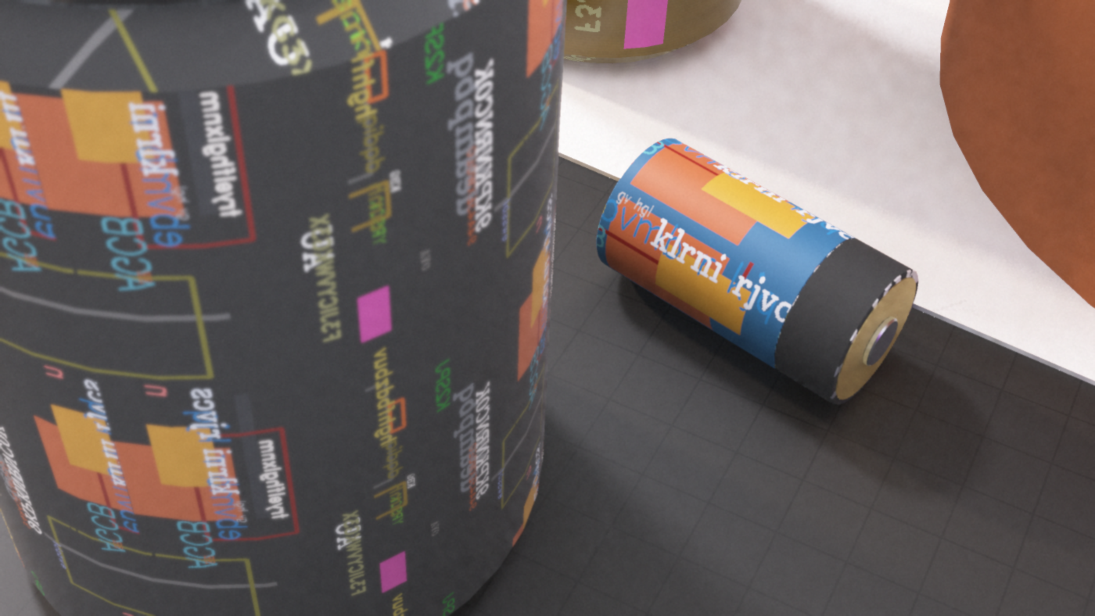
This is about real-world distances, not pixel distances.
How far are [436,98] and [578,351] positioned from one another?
118mm

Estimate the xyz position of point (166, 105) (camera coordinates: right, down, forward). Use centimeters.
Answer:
(-3.4, -1.8, 13.4)

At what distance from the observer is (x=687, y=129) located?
0.993 feet

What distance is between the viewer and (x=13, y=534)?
0.687 ft

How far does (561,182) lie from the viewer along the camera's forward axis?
0.292m

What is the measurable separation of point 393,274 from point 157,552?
5.4 centimetres

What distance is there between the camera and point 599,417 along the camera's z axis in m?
0.251

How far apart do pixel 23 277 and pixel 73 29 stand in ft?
0.106

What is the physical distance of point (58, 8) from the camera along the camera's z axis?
0.133 m

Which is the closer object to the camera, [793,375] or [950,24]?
[793,375]

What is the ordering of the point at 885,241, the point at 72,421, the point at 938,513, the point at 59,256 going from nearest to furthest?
the point at 59,256 < the point at 72,421 < the point at 938,513 < the point at 885,241

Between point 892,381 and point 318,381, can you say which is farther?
point 892,381

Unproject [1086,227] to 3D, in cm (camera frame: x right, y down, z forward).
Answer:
(9.6, -1.4, 26.5)

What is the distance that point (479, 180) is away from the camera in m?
0.161

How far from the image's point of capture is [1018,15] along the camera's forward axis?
268mm

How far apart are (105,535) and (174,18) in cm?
7.9

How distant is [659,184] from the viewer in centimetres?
25.5

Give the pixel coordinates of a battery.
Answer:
(756, 268)
